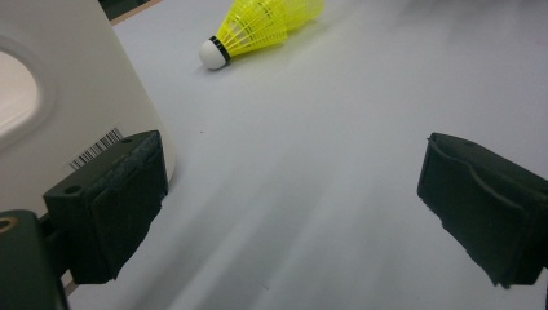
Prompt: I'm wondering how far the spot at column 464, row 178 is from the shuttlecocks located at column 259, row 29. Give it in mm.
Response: 242

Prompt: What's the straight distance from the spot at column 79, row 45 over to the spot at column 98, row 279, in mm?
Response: 96

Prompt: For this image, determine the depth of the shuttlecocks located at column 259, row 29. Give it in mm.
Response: 269

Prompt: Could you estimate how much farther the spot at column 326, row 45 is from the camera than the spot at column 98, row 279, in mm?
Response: 211

